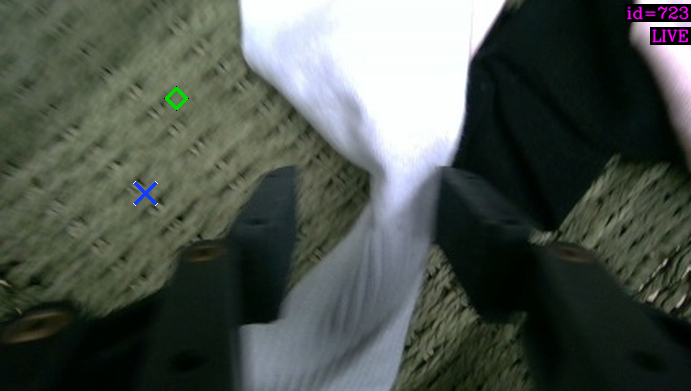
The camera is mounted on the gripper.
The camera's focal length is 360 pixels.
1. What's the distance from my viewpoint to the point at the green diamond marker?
13.0 cm
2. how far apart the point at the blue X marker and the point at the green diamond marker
3.7 cm
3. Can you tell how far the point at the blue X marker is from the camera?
13.2 cm
